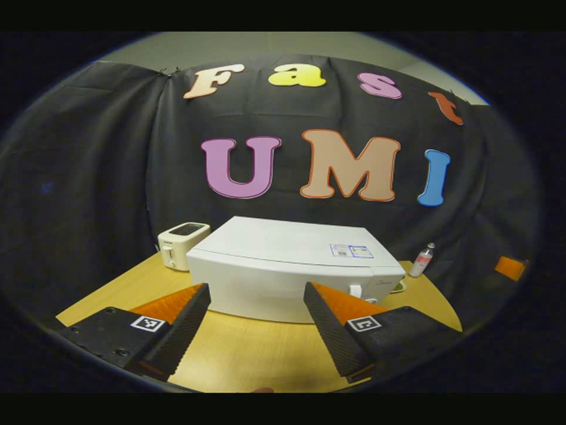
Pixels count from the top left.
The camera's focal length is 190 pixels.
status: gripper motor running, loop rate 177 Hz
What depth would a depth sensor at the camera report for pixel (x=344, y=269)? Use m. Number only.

0.316

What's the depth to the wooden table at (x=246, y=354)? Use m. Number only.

0.280

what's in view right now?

A white microwave, a cream toaster and a small bottle on a wooden table, with gripper jaws in front and colorful letters on a black curtain behind.

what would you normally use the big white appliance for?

heating up food

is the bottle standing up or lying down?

The bottle is standing upright.

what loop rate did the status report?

The reported loop rate is 177 Hz.

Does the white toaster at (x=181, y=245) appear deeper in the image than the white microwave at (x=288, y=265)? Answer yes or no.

Yes.

